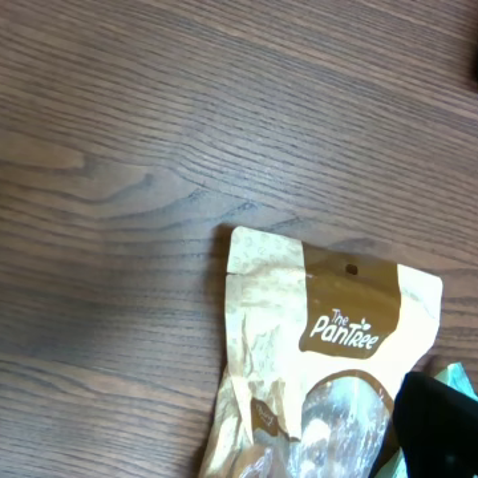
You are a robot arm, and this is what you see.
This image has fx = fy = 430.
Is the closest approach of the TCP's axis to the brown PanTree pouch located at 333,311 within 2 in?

nope

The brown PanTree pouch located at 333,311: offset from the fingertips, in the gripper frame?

right: 3.3 in, then down: 2.6 in, then forward: 4.9 in

